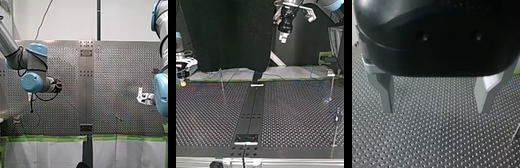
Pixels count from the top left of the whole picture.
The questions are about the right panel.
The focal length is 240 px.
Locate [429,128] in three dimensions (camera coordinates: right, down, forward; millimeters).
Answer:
(-19, 127, 689)

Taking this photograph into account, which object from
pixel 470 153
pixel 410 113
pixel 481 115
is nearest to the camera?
pixel 470 153

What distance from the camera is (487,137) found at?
69.8 centimetres

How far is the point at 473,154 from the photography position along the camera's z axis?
63.5cm

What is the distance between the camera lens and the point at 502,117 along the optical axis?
79.1 cm

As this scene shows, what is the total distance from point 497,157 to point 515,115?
0.711 feet

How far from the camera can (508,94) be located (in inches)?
36.21

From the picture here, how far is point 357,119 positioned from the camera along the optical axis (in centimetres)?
66.7

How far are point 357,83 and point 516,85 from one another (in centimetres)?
60.6

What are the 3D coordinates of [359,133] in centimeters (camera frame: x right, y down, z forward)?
(-20.1, 13.2, 62.4)

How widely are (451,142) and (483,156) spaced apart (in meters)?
0.09

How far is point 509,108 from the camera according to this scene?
84.0 centimetres

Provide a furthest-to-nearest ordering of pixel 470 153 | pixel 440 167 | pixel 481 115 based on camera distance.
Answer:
1. pixel 481 115
2. pixel 470 153
3. pixel 440 167

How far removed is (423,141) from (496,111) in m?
0.29

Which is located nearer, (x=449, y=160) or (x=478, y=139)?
(x=449, y=160)

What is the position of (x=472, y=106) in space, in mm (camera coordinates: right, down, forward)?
(120, 73, 816)

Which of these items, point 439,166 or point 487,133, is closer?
point 439,166

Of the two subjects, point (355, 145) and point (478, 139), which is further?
point (478, 139)

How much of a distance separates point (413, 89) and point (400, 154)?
0.984ft

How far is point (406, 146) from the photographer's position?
0.61 m

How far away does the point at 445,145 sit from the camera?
2.109 ft

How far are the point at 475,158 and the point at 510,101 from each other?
1.085ft

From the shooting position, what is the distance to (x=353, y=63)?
36.27 inches
